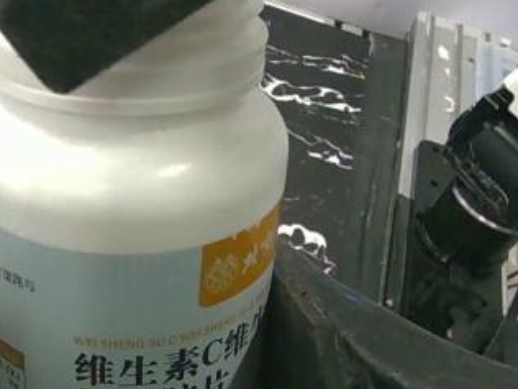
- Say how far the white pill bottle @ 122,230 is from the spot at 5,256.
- 0.018 m
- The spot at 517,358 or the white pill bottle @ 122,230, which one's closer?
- the white pill bottle @ 122,230
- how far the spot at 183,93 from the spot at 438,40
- 0.708 m
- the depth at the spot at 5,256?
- 0.091 m
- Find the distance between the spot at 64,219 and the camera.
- 0.085 m
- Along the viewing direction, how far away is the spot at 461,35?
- 0.762 m
